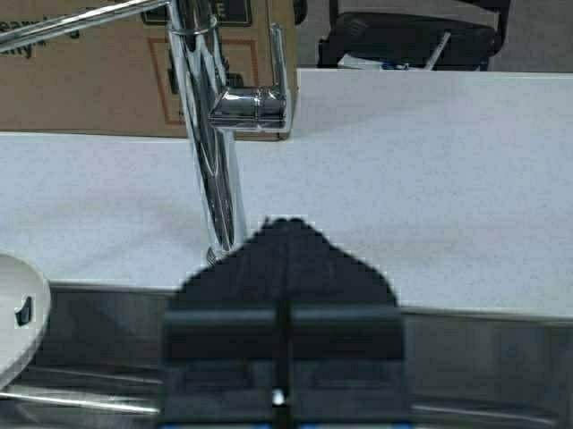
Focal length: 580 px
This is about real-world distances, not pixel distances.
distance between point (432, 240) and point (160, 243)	29.3 cm
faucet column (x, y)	(215, 170)
